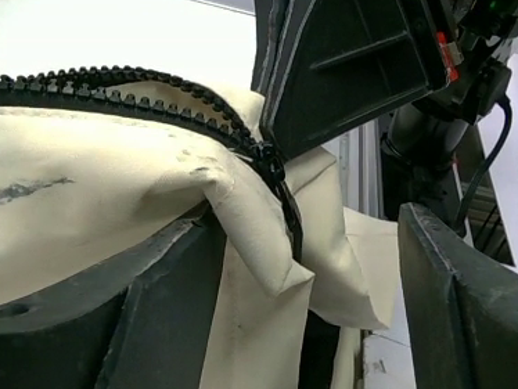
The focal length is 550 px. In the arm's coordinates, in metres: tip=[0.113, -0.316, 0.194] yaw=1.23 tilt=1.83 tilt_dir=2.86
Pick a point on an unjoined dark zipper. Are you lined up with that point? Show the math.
Unjoined dark zipper: at (67, 89)
Where the gripper would land, going straight down: (298, 250)
Offset right in the image ≈ -0.063 m
Offset up in the image ≈ -0.003 m
Image right, in the arm's axes = (cos(yaw), sin(yaw)) = (cos(1.23), sin(1.23)) = (0.334, 0.942)
Image up, in the arm's axes = (-sin(yaw), cos(yaw)) = (-0.942, 0.334)
Move = offset right × image right + offset up × image up = -0.063 × (0.334, 0.942) + (-0.003) × (-0.942, 0.334) = (-0.018, -0.060) m
Goal = tip + move = (0.113, -0.316) + (-0.018, -0.060) = (0.095, -0.376) m
Distance to move = √((-0.018)² + (-0.060)²) = 0.063 m
Lined up (within 0.02 m)? 0.063 ≥ 0.02, so no
